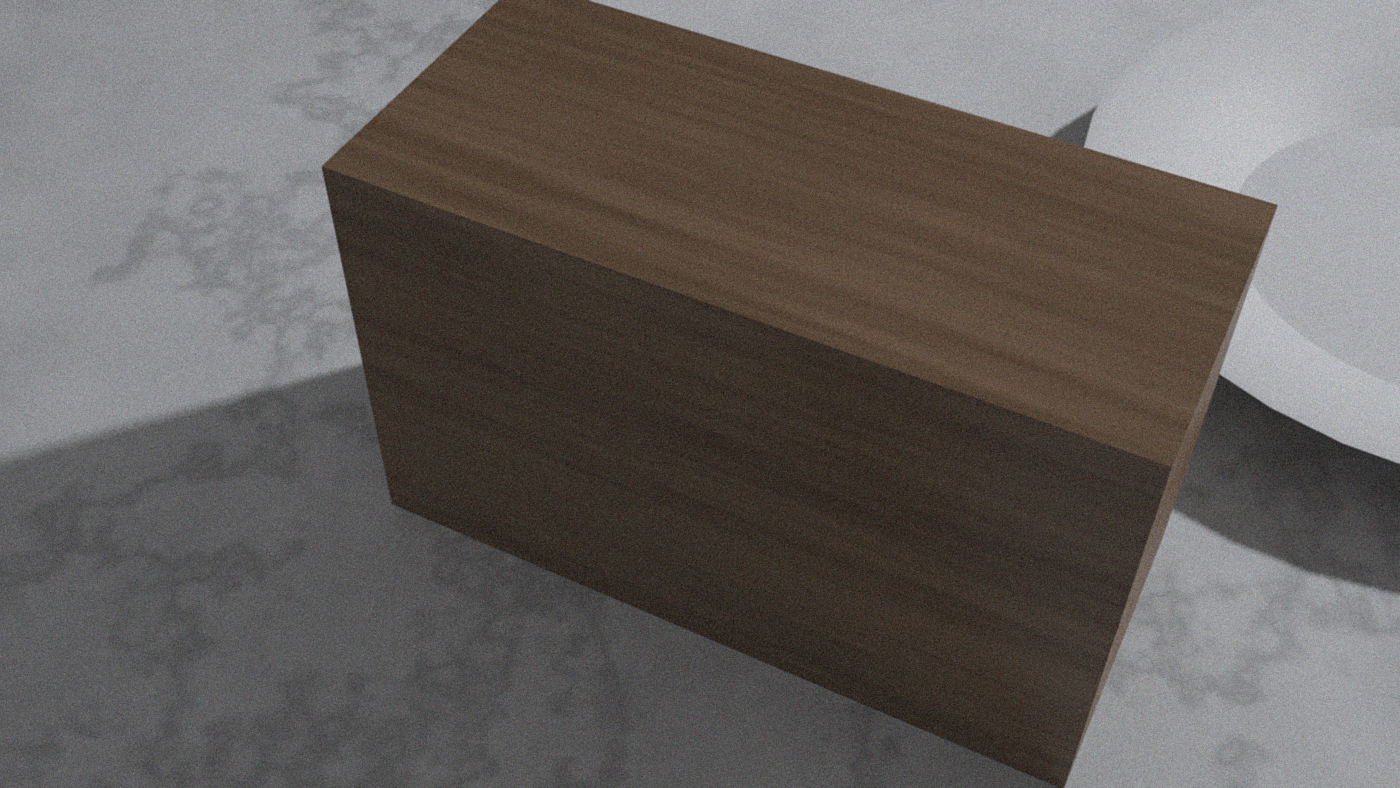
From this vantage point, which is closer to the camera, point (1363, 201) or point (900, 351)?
point (900, 351)

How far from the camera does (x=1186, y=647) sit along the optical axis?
296 millimetres

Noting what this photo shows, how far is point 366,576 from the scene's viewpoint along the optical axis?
305 millimetres

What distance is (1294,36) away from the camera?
1.326 ft

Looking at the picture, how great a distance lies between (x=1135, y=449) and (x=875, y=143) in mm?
72

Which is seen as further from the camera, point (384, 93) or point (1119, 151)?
point (384, 93)

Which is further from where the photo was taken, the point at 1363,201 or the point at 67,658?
the point at 1363,201

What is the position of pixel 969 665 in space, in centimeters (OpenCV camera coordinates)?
(4.4, 4.5, 26.4)

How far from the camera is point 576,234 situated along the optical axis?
0.245m

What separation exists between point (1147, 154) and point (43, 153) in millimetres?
264

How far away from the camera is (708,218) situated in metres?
0.248

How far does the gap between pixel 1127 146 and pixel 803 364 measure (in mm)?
170

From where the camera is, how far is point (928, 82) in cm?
41.5

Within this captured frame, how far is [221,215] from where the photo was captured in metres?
0.377

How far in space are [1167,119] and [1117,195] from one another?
5.60 inches

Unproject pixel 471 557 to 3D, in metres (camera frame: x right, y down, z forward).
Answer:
(-0.044, 0.031, 0.309)

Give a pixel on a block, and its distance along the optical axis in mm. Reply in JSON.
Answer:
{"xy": [791, 357], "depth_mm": 234}

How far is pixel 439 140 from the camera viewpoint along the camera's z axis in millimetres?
261
